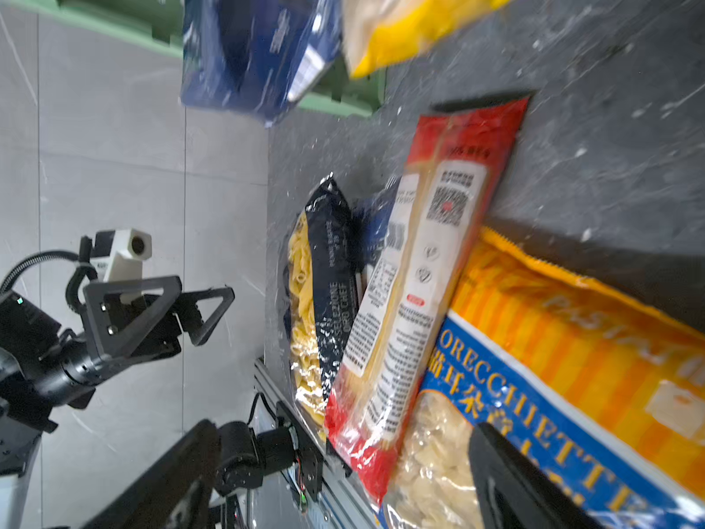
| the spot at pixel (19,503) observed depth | 0.296 m |
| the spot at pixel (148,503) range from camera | 0.059 m |
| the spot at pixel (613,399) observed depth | 0.123 m |
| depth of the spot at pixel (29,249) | 0.551 m |
